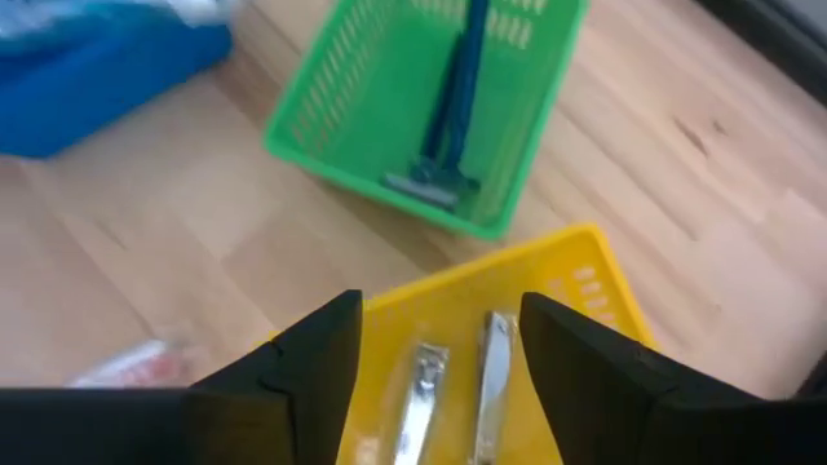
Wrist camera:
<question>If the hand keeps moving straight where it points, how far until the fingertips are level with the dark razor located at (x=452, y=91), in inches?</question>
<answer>Estimated 6.5 inches.</answer>
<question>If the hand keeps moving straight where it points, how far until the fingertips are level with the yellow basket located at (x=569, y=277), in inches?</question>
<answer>Estimated 3.2 inches.</answer>
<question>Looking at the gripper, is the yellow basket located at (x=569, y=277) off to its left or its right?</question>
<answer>The answer is right.</answer>
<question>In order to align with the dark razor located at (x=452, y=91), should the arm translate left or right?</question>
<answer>I'd say right.</answer>
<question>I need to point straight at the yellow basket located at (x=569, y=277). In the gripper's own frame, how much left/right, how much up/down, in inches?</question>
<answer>Move the gripper 2.5 inches right and 1.3 inches down.</answer>
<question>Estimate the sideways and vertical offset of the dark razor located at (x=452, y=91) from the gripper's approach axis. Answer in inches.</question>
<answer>In the tool frame, pointing the fingers straight at the dark razor located at (x=452, y=91) calls for a shift of 0.6 inches right and 1.9 inches up.</answer>
